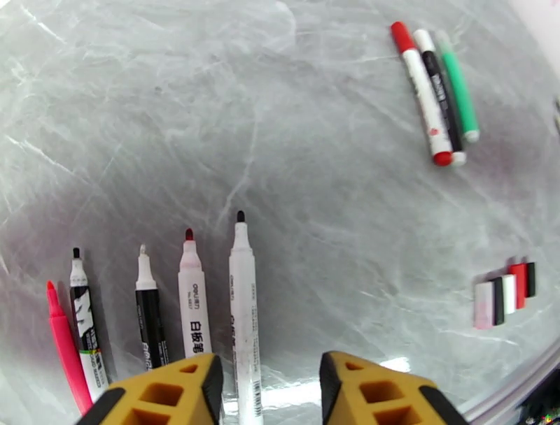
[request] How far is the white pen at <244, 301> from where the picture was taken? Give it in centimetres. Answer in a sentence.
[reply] The estimated depth of the white pen at <244, 301> from the camera is 16 centimetres.
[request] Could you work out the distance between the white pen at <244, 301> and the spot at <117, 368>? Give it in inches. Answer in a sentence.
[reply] Between the white pen at <244, 301> and the spot at <117, 368>, the distance is 4 inches.
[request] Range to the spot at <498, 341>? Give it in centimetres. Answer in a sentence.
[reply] The depth of the spot at <498, 341> is 17 centimetres.
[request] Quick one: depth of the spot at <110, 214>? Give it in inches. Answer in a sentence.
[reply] The camera is separated from the spot at <110, 214> by 7 inches.
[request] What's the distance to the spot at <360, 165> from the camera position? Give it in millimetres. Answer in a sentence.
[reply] Measured from the camera, the spot at <360, 165> is 192 millimetres away.
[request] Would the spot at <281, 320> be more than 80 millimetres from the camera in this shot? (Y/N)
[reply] Y
